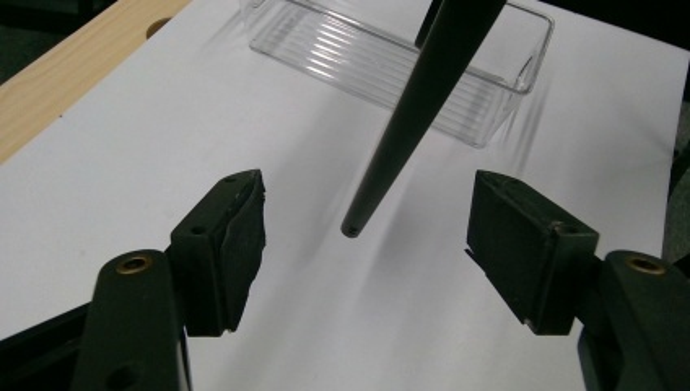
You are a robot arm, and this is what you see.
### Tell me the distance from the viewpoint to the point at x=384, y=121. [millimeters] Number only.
324

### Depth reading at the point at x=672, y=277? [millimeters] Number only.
62

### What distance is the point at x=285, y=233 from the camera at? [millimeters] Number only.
269

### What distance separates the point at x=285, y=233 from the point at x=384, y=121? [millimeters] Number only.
138

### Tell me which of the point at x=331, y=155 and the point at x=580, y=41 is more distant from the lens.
point at x=580, y=41

